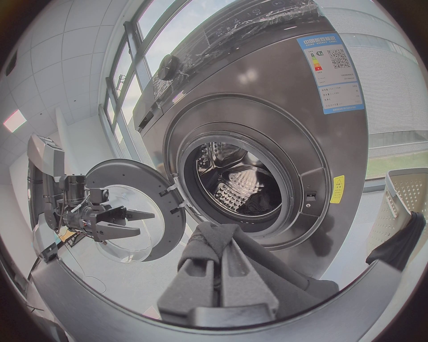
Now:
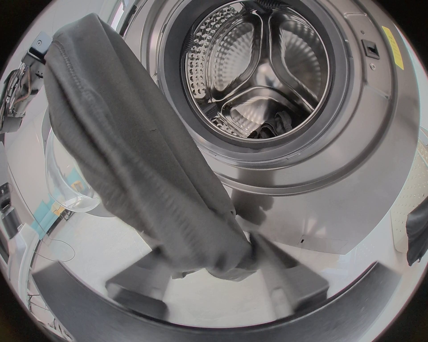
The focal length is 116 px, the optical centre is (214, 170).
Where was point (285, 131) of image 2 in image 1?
[264, 207]
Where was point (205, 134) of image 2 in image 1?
[212, 212]
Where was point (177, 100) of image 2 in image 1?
[193, 190]
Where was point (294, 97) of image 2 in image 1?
hidden
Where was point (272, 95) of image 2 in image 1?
[260, 168]
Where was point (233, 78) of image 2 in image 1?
[230, 154]
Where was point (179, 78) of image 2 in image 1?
[193, 174]
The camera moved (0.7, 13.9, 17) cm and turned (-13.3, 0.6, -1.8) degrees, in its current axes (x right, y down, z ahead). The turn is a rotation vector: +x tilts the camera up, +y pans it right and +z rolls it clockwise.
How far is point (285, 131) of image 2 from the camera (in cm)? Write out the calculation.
In image 1: (264, 207)
Lens distortion: too large to triangulate
Depth ≈ 23.5 cm
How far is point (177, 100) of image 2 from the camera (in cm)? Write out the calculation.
In image 1: (193, 190)
Lens distortion: too large to triangulate
Depth ≈ 23.7 cm
